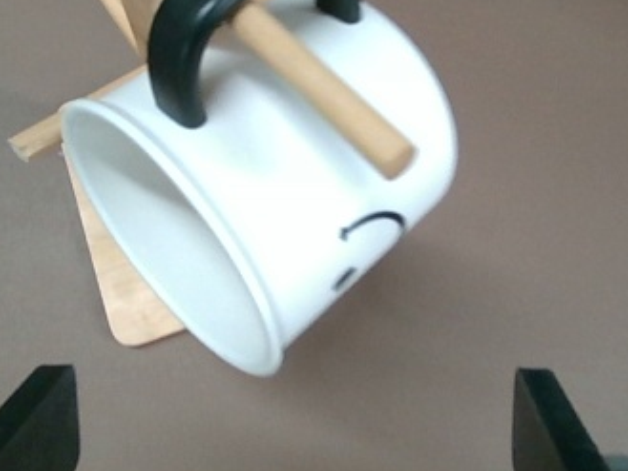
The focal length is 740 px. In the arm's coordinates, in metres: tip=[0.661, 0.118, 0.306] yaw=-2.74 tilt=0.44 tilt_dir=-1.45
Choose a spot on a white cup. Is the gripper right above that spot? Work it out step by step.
White cup: at (249, 216)
Spot straight below the gripper: (265, 395)
Gap right in the picture ≈ -0.011 m
Gap up in the picture ≈ 0.045 m
Picture right, in the arm's axes = (cos(yaw), sin(yaw)) = (cos(-2.74), sin(-2.74)) = (-0.920, -0.391)
Picture up, in the arm's axes = (-sin(yaw), cos(yaw)) = (0.391, -0.920)
Move = gap right × picture right + gap up × picture up = -0.011 × (-0.920, -0.391) + 0.045 × (0.391, -0.920) = (0.028, -0.037) m
Goal = tip + move = (0.661, 0.118) + (0.028, -0.037) = (0.689, 0.081) m
Length of the move = √(0.028² + (-0.037)²) = 0.046 m
Lined up (within 0.02 m)? 0.046 ≥ 0.02, so no
